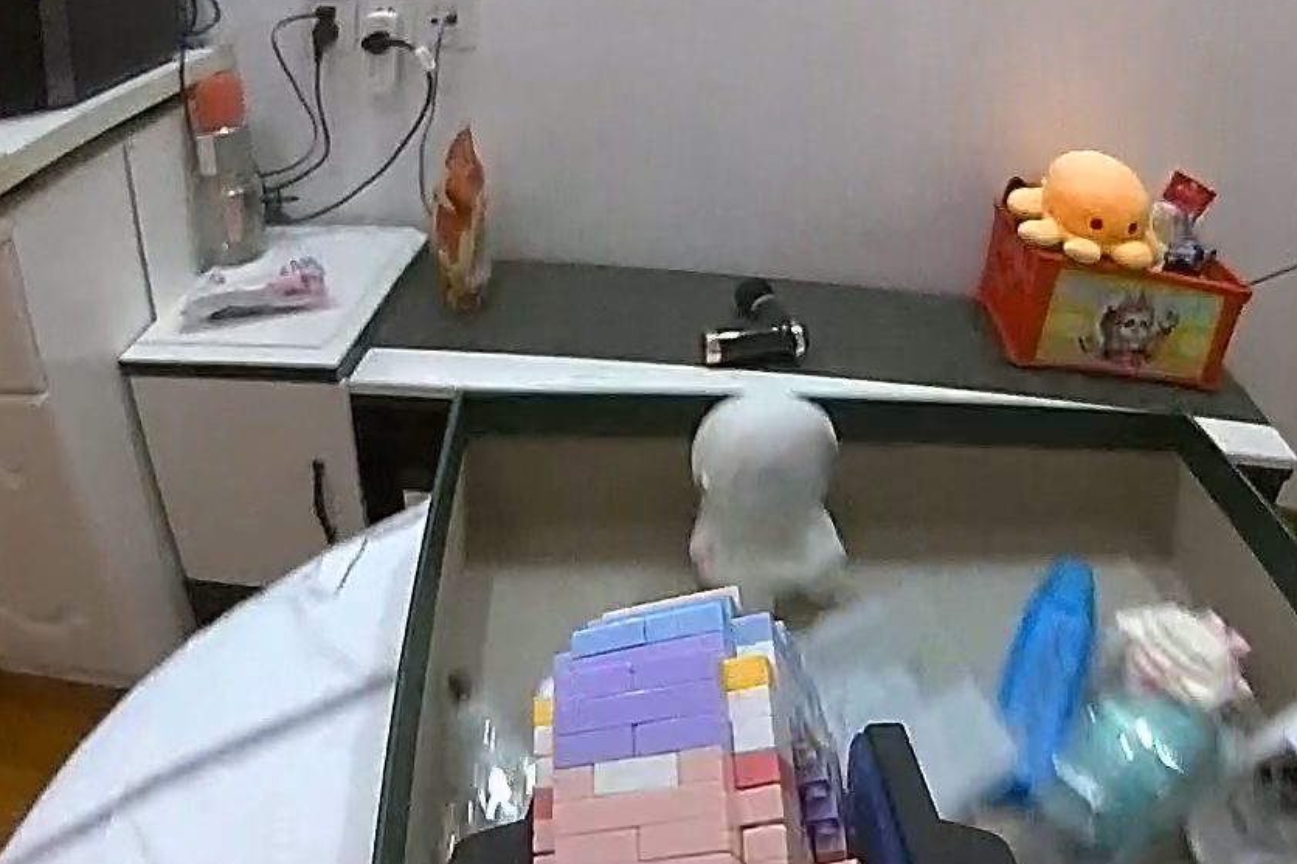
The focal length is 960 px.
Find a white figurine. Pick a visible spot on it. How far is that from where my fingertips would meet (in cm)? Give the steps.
Where the fingertips would meet: at (718, 756), depth ≈ 13.1 cm
White figurine: at (768, 487), depth ≈ 28.9 cm
Ahead = object depth − fingertip depth = 28.9 − 13.1 = 15.8 cm
Right of the fingertips ≈ 1.5 cm
Down from the fingertips ≈ -4.1 cm
Total distance = √(ahead² + right² + down²) = √(15.8² + 1.5² + (-4.1)²) = 16.4 cm
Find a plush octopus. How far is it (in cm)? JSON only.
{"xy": [1102, 208], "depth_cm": 106.9}
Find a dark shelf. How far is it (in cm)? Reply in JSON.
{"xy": [869, 324], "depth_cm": 123.3}
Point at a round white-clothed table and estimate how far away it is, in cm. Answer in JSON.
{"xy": [155, 852], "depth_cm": 21.4}
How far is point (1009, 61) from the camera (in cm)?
116.0
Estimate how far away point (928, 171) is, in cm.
125.4
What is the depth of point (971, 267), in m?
1.337
